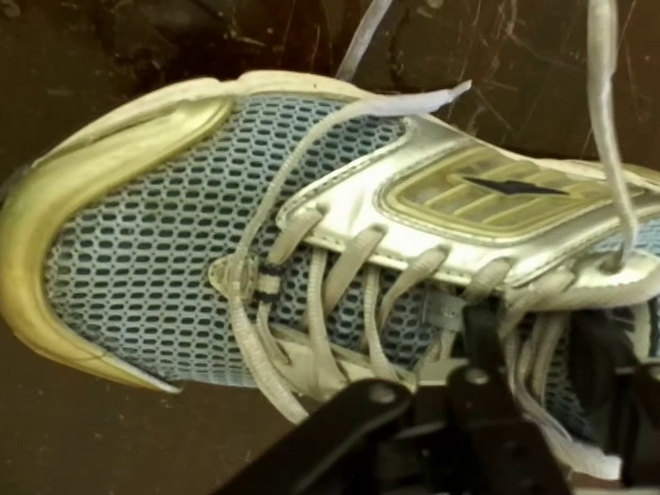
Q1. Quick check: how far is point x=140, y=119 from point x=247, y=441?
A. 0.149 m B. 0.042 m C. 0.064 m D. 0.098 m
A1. A

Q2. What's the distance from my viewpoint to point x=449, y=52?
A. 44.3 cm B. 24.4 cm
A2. B

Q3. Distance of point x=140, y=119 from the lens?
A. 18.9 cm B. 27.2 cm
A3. A

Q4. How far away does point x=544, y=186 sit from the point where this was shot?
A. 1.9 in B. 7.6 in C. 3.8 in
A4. B

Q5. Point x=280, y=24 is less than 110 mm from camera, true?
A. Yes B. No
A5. B

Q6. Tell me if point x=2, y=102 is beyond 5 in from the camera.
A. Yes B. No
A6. A

